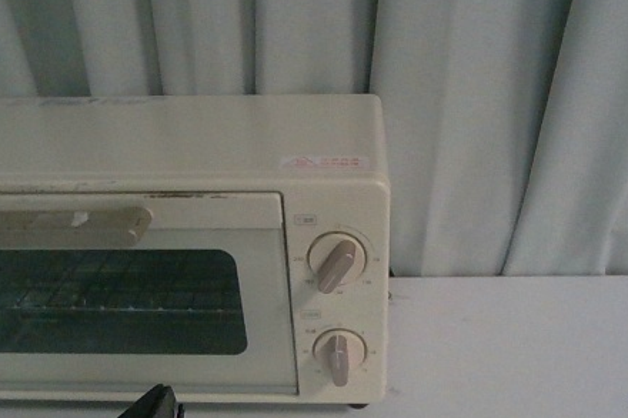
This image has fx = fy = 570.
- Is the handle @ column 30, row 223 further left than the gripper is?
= Yep
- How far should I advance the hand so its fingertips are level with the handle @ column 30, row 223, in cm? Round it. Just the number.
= 22
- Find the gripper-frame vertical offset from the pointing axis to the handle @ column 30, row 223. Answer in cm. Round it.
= down: 7
